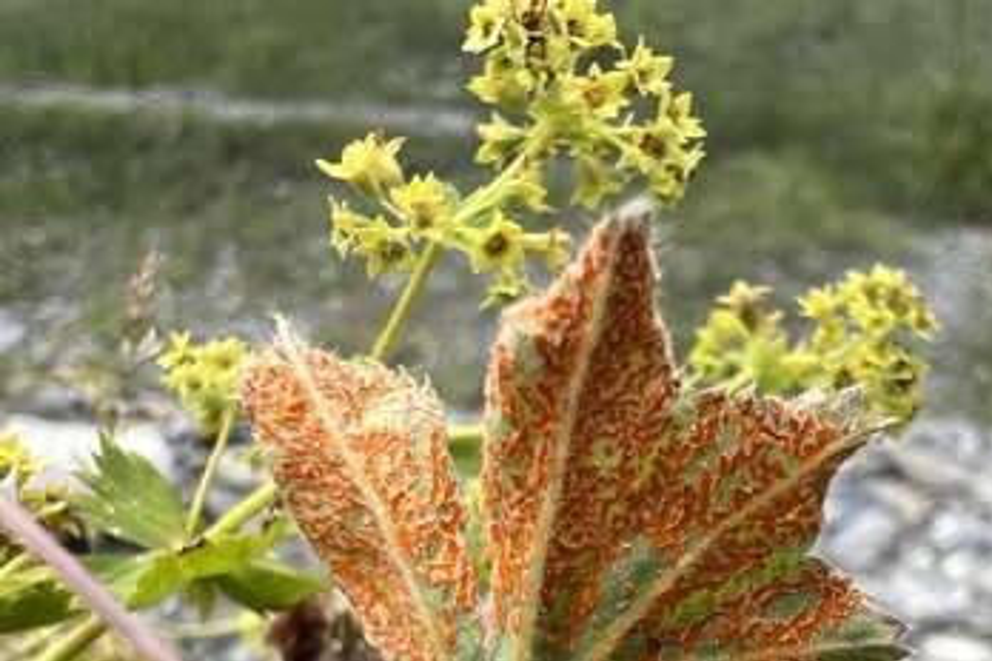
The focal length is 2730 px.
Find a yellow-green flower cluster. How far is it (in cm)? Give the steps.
Pixel: (434, 217)
Edge pixels: (320, 169), (565, 252)
Span in the image = √((565 − 320)² + (252 − 169)²) = 259 px
Real span ≈ 2.0 cm
Depth = focal length × real span / span in the image = 2730 × 2.0 / 259 = 21.1 cm
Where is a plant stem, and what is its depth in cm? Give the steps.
Pixel: (209, 474)
Edge pixels: (189, 537), (232, 411)
Span in the image = √((232 − 189)² + (537 − 411)²) = 133 px
Real span ≈ 1.1 cm
Depth = focal length × real span / span in the image = 2730 × 1.1 / 133 = 22.6 cm
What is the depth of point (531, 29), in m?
0.21
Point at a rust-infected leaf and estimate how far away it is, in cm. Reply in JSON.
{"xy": [591, 542], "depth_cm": 18.3}
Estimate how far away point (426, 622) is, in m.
0.19
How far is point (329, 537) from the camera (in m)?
0.19
